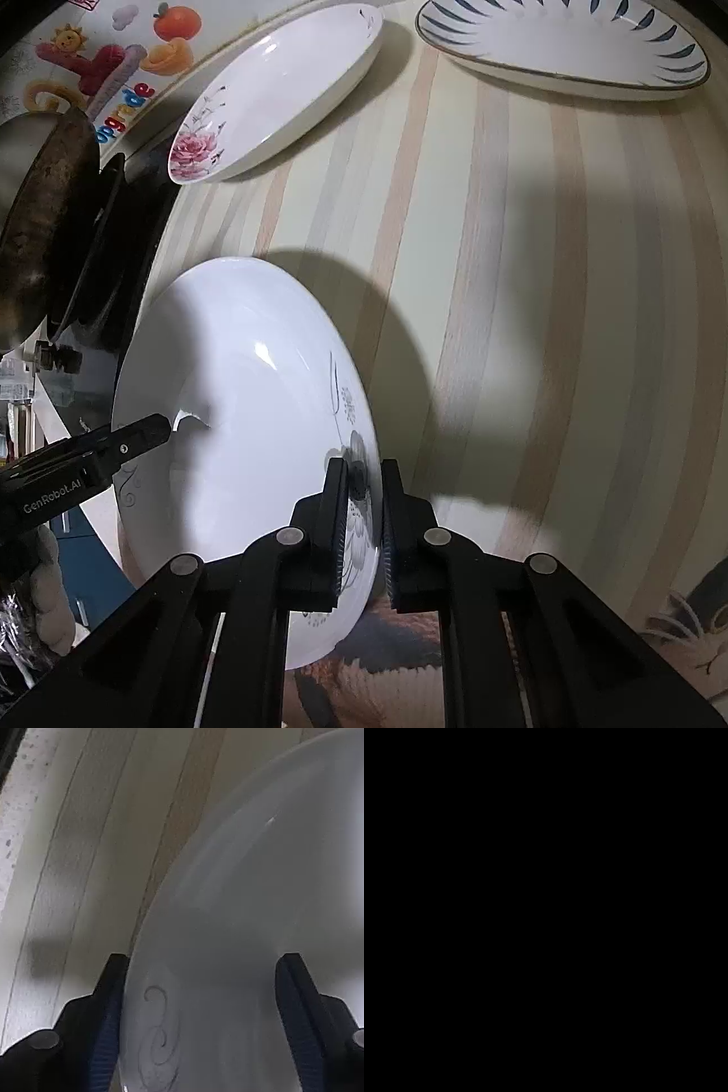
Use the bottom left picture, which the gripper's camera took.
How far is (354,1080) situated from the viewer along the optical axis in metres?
0.072

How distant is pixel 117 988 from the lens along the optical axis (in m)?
0.103

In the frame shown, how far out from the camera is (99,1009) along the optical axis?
0.093 metres

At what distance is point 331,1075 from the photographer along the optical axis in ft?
0.241

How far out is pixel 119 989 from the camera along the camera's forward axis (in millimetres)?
105
